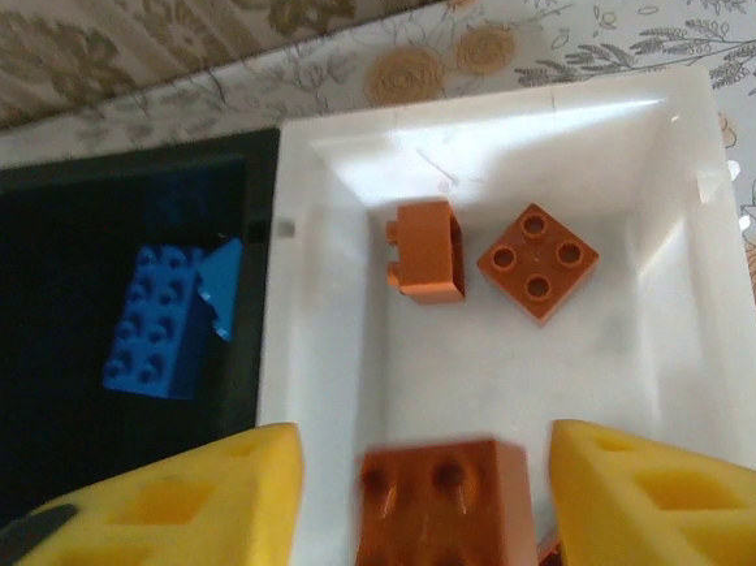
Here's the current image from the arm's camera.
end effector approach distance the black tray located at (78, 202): 10.7 centimetres
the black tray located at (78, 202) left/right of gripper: left
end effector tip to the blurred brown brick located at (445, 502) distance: 1.0 centimetres
